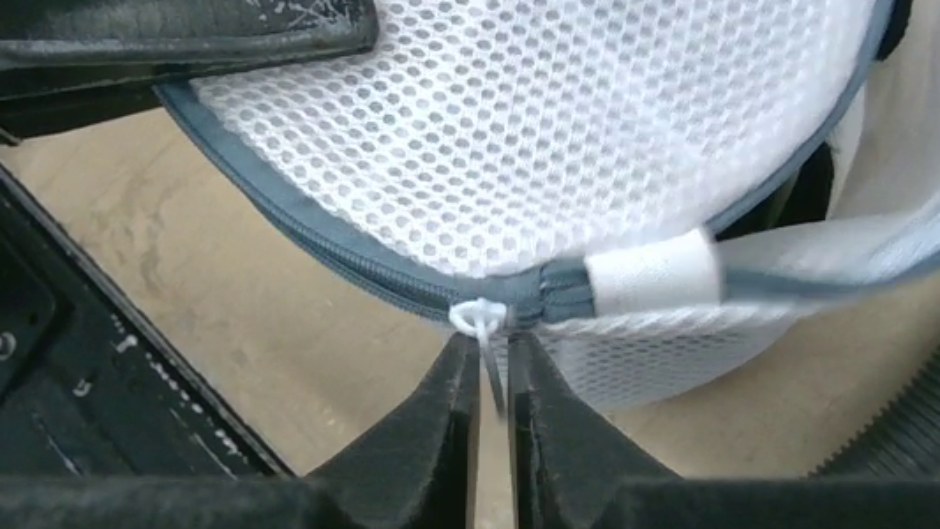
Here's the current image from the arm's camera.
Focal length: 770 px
- If you want to line up with the black corrugated hose, is it a left or a right move?
- Right.
- Tell me the distance from the viewpoint to the black corrugated hose. (Unit: centimeters) Round it. Write numbers in words.
- Twenty-one centimetres.
